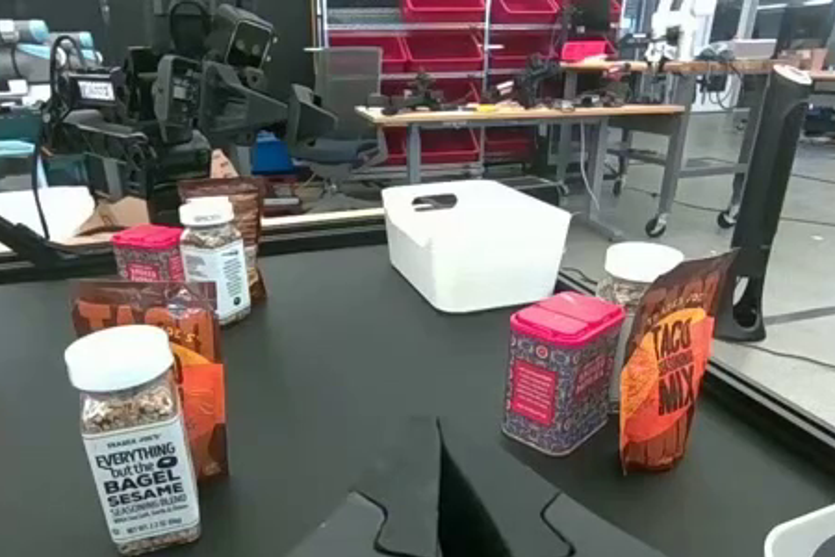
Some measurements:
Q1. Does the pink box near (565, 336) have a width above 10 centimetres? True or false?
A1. False.

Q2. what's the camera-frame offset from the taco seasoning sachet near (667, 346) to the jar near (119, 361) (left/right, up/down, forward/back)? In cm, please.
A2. left: 27.2 / down: 0.5 / back: 6.2

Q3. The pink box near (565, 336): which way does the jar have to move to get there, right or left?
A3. right

